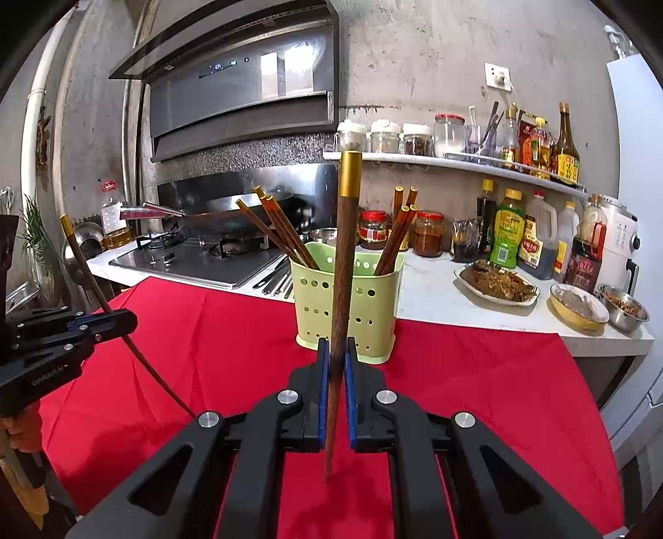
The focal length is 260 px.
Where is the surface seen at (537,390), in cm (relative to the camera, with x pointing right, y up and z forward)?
(28.3, -15.0, 25.0)

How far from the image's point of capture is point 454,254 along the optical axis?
69.8cm

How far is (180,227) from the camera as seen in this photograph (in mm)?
871

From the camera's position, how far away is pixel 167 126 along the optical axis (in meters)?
0.780

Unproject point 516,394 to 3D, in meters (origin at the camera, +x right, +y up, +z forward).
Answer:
(0.244, -0.149, 0.254)

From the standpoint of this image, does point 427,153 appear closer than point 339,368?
No

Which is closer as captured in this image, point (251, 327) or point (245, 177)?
point (251, 327)

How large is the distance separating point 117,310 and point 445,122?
75.6cm

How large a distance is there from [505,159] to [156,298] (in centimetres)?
95.9

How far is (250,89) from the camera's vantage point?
65.2 centimetres

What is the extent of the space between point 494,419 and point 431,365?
0.121 meters

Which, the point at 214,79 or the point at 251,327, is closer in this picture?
the point at 251,327

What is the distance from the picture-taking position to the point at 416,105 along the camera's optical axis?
1.997ft

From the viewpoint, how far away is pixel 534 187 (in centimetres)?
57.0

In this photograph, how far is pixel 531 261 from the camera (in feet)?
1.987

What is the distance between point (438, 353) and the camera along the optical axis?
34.8 cm

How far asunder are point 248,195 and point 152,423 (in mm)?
805

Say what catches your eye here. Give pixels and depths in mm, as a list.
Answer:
- like chopstick (345, 265): 89 mm
